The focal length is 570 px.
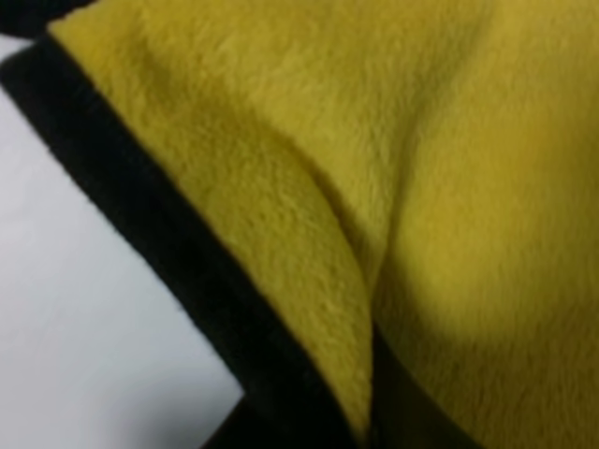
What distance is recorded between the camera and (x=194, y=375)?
0.468 feet

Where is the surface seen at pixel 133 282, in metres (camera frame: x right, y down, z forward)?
(-0.041, 0.015, 0.141)

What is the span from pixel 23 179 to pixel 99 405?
0.194 feet

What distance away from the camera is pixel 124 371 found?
143 mm

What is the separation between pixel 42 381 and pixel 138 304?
32 mm

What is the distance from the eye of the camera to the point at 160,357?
0.14 meters

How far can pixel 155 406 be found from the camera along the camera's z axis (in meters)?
0.14

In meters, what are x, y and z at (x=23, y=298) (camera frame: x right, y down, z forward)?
(-0.068, 0.019, 0.142)

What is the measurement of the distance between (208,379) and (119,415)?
0.02 metres

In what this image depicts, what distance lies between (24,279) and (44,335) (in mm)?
15

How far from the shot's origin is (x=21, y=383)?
0.473ft

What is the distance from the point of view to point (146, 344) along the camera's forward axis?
0.466 feet

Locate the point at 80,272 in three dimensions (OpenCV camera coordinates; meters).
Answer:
(-0.054, 0.012, 0.141)

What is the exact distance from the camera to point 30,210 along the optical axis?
5.48 inches

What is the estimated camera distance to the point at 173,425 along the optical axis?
144 millimetres

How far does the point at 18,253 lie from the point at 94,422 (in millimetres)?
46

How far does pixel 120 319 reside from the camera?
5.57 inches

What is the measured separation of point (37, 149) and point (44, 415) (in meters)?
0.07
